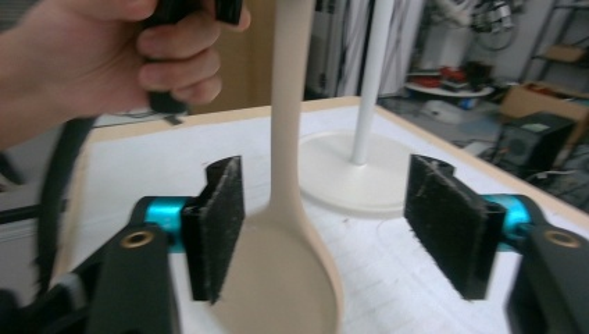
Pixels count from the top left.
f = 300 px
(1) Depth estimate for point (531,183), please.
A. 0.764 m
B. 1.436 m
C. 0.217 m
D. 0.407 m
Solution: B
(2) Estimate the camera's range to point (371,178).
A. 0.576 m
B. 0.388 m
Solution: B
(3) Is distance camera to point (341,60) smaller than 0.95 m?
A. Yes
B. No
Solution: B
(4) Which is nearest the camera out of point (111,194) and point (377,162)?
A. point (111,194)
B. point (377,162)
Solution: A
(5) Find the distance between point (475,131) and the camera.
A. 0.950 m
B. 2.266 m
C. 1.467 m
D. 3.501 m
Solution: B
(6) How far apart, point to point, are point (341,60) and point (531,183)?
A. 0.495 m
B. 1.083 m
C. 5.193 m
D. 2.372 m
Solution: B
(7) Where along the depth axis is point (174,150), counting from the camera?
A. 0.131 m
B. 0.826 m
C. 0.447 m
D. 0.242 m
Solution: C
